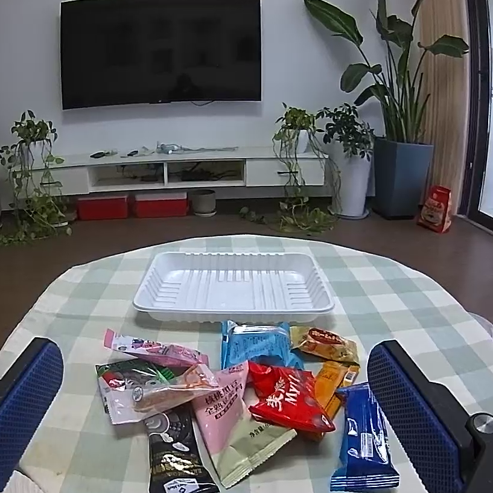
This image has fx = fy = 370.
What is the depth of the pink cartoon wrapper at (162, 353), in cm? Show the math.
Physical size ≈ 12.4 cm
Edges: (104, 340), (207, 363)
Size in the image = sqrt((207 - 104)^2 + (363 - 340)^2) = 106 px
Depth = focal length * physical size / size in the image = 370 * 12.4 / 106 = 43.3 cm
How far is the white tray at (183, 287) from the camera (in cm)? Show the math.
Physical size ≈ 29.1 cm
Edges: (139, 286), (329, 287)
Size in the image = sqrt((329 - 139)^2 + (287 - 286)^2) = 190 px
Depth = focal length * physical size / size in the image = 370 * 29.1 / 190 = 56.7 cm
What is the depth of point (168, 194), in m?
2.433
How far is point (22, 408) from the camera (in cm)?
8.3
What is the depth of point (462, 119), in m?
2.128
